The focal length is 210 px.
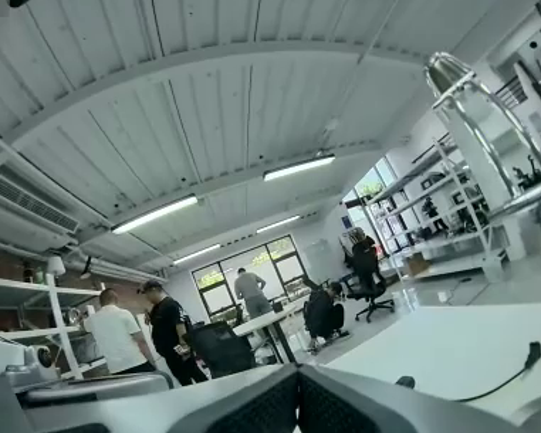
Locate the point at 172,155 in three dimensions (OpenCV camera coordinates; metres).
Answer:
(-1.148, -0.739, 2.495)

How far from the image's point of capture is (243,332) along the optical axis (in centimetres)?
192.9

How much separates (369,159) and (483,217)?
8.219 ft

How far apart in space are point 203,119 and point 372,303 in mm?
3156

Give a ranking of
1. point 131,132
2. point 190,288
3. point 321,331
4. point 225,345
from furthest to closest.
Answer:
1. point 190,288
2. point 321,331
3. point 131,132
4. point 225,345

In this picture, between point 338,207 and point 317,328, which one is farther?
point 338,207

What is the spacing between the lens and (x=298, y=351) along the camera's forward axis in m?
2.628

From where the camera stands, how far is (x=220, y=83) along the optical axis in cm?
190.4

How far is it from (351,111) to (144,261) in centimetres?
479.6

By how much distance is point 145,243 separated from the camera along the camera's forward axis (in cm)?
403.7

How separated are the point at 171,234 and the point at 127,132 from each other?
272.0 centimetres

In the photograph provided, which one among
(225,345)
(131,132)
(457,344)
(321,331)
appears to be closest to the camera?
(457,344)

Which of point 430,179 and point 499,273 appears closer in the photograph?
point 499,273

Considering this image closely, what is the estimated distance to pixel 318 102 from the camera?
8.370ft

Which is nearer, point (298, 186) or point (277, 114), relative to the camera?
point (277, 114)

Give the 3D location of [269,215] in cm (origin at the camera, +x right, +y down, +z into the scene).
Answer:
(-3.3, -3.6, 479.8)

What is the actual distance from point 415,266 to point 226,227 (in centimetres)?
388.2

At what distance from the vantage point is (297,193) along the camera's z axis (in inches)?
192.25

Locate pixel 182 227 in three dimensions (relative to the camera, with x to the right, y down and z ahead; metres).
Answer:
(-1.771, 0.188, 4.255)

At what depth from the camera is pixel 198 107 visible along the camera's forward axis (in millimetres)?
2060

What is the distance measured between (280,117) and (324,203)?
8.957 ft

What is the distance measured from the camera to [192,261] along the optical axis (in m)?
4.723

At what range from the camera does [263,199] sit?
14.968 ft
